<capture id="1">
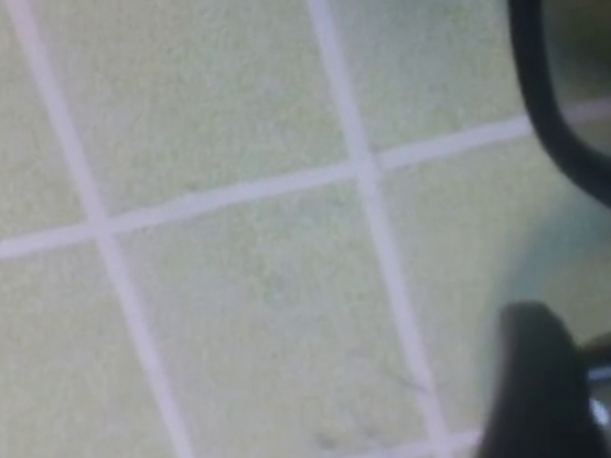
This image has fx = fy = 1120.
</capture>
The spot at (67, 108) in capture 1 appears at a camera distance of 6.6 in.
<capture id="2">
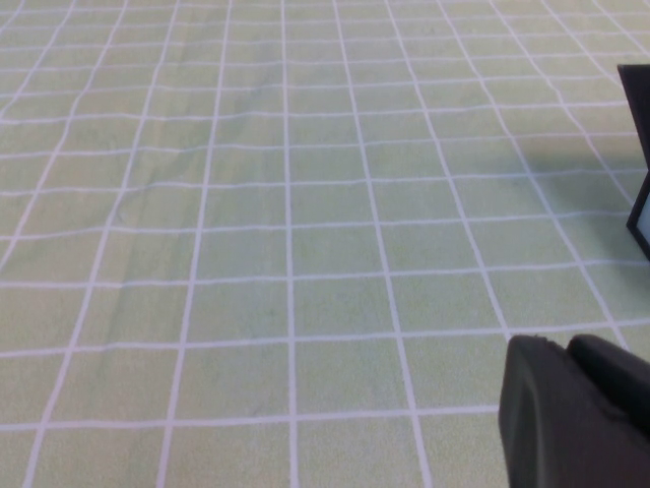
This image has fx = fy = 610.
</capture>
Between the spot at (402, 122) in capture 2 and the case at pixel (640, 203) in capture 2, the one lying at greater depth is the spot at (402, 122) in capture 2.
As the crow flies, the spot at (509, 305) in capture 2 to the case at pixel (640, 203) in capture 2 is 3.8 in.
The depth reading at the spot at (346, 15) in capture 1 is 6.2 in.
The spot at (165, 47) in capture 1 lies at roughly 6.4 in from the camera.
